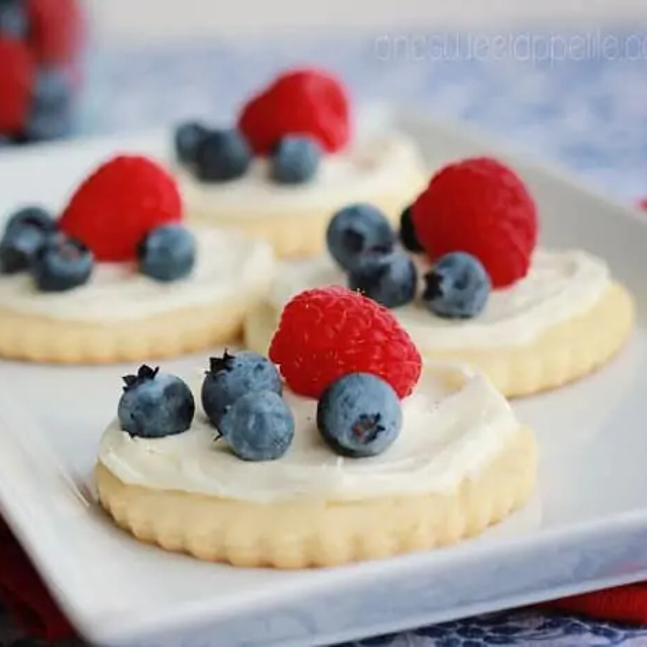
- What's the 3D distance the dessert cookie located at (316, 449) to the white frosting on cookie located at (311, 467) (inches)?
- 0.3 inches
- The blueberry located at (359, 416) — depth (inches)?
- 15.7 inches
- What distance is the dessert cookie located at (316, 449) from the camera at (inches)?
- 16.0 inches
